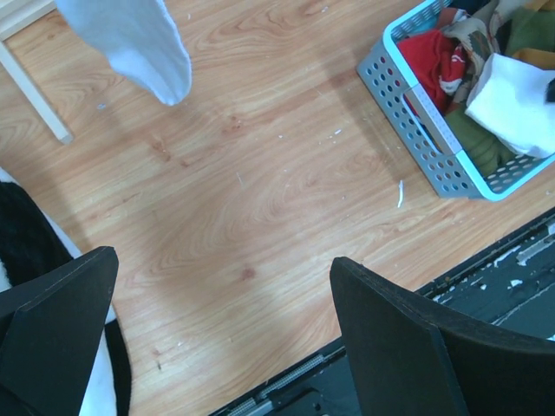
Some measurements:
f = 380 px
how much further forward from the jaw tips to the white fabric located at (509, 108)
In inches, please. Round it. Digits only. Answer: 10
how far forward must the claw go to be level with the basket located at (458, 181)
In inches, please. Round it. Digits only. Answer: 8
Where does the white fabric located at (509, 108) sit laterally compared with the fingertips, in inches? Round it. Digits only. Use signs: + is right. Answer: +11
